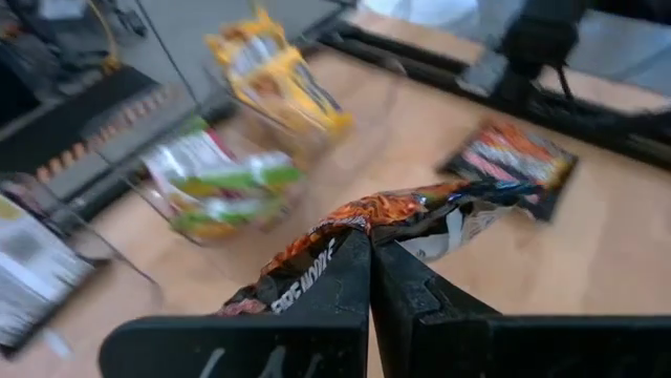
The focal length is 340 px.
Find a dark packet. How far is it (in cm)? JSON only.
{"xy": [504, 153], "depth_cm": 46.4}
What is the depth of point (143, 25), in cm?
241.5
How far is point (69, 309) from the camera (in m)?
0.370
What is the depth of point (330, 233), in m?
0.117
